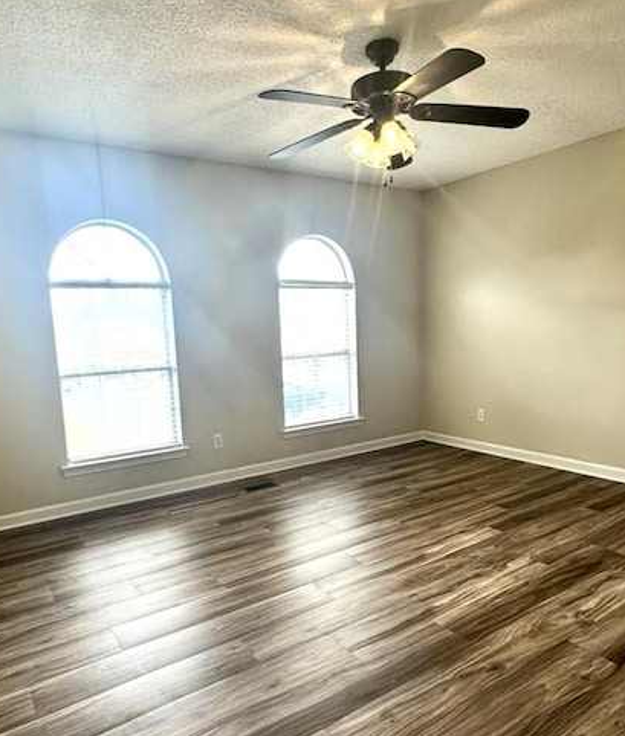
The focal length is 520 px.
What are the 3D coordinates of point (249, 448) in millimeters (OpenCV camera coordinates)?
(-569, 749, 4656)

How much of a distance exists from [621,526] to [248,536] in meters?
2.36

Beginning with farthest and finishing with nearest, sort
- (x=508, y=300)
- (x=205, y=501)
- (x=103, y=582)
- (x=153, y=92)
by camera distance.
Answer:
(x=508, y=300), (x=205, y=501), (x=153, y=92), (x=103, y=582)

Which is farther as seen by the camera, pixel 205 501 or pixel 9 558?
pixel 205 501

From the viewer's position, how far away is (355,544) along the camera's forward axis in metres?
3.09

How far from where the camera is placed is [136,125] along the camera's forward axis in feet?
12.1

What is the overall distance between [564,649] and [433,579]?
0.73 m

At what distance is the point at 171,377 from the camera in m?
4.30

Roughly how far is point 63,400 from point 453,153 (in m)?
3.67

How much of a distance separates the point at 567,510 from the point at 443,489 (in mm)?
898

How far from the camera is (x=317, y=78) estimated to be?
3165mm

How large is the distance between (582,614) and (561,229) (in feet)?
11.0

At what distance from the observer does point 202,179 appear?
4.46m

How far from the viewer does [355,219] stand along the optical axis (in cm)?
536

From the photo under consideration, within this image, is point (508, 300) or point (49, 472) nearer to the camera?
point (49, 472)

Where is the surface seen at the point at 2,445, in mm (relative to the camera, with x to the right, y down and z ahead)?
(-2170, 556, 3557)

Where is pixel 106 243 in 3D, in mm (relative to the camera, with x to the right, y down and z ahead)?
(-1574, -912, 4107)

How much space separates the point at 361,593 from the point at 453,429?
11.1 feet

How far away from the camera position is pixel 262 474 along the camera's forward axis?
4672 mm

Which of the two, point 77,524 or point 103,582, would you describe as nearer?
point 103,582

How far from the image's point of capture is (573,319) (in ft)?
15.0

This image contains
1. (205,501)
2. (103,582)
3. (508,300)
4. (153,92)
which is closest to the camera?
(103,582)

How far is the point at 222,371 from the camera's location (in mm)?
4513
